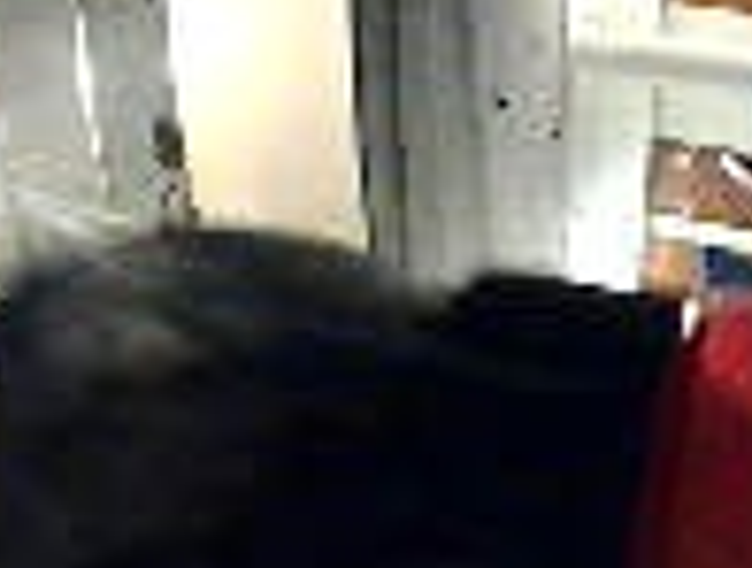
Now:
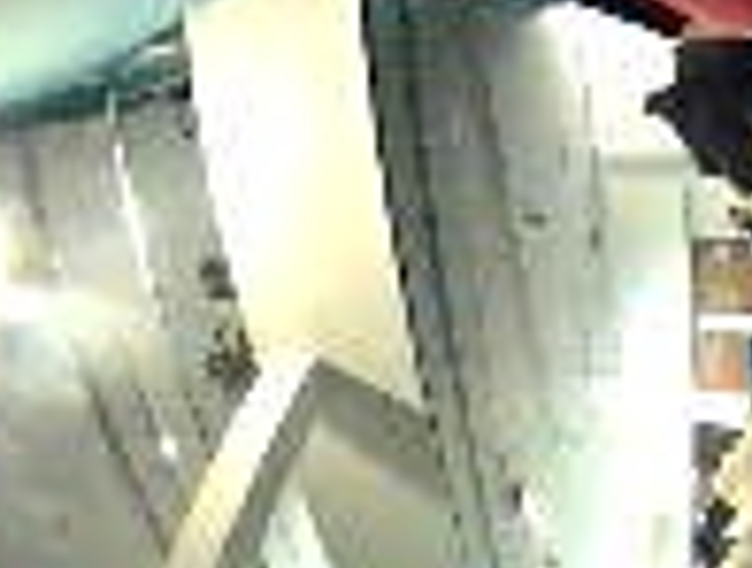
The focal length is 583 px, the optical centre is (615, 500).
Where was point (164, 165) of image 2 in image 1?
[123, 24]
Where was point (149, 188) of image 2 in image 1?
[104, 45]
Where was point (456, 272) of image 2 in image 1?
[414, 146]
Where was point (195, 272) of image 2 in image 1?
[145, 131]
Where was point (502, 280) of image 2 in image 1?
[459, 158]
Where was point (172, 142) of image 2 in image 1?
[134, 3]
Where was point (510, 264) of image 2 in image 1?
[468, 144]
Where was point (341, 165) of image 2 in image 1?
[310, 36]
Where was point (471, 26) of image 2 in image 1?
out of view
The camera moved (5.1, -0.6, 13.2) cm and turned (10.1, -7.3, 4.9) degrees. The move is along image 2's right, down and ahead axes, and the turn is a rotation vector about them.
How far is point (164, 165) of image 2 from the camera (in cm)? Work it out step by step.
In image 1: (123, 24)
Lens distortion: too large to triangulate
Estimated depth ≈ 338.4 cm
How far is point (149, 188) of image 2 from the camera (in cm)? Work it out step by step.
In image 1: (104, 45)
Lens distortion: too large to triangulate
Estimated depth ≈ 337.8 cm
